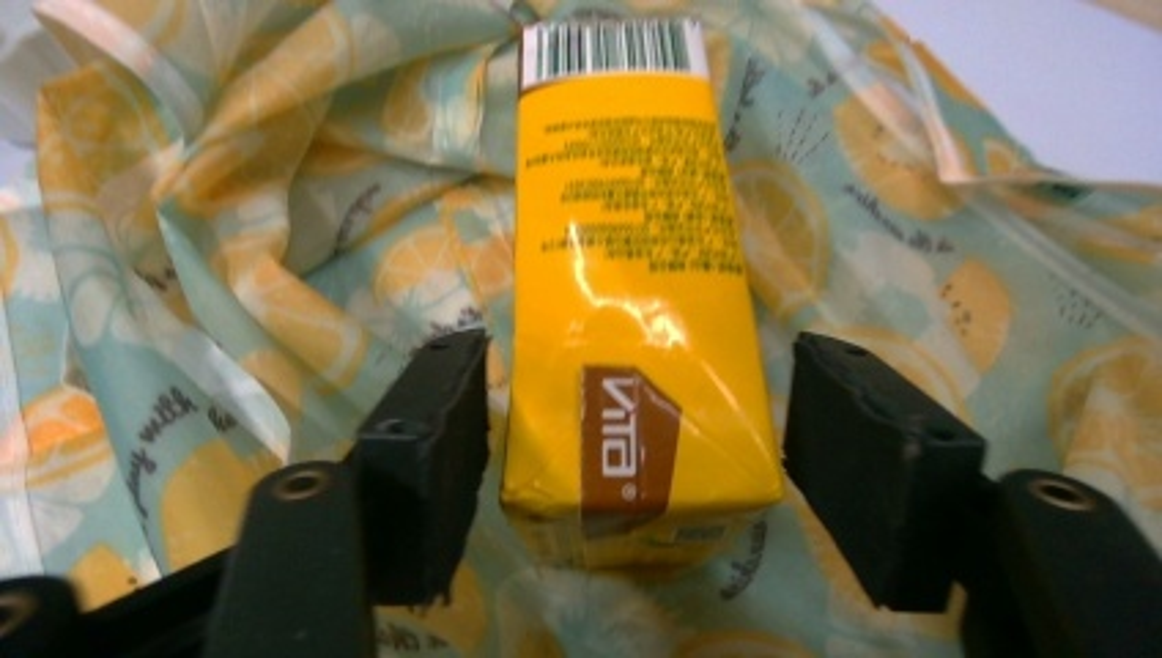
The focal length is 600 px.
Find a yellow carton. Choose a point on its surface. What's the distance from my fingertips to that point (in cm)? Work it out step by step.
Where the fingertips would meet: pixel (627, 363), depth ≈ 11.2 cm
Yellow carton: pixel (631, 289), depth ≈ 9.6 cm
Ahead = object depth - fingertip depth = 9.6 - 11.2 = -1.6 cm
Right of the fingertips ≈ -0.1 cm
Down from the fingertips ≈ -1.3 cm
Total distance = √(ahead² + right² + down²) = √((-1.6)² + (-0.1)² + (-1.3)²) = 2.1 cm
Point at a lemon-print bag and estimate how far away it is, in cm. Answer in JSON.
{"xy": [248, 248], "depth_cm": 13.5}
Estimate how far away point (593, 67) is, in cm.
11.9
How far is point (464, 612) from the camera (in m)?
0.113
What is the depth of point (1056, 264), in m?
0.148
